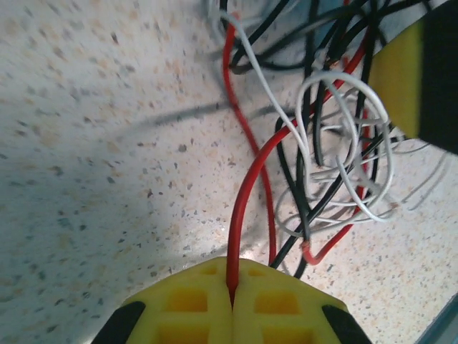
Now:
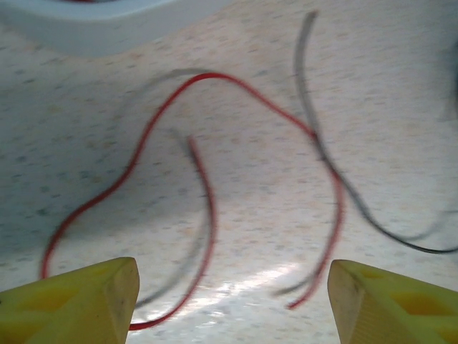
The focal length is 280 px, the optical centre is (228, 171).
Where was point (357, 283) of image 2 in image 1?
on the gripper
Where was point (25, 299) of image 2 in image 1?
on the gripper
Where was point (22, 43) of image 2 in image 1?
out of view
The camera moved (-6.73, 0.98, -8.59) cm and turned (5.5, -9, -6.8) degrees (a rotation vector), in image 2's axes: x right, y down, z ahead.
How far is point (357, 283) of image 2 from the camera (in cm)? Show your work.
Match in image 1: it moves with the camera, so can't triangulate
Depth ≈ 7.4 cm
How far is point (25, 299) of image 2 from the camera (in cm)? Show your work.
Match in image 1: it moves with the camera, so can't triangulate
Depth ≈ 6.5 cm
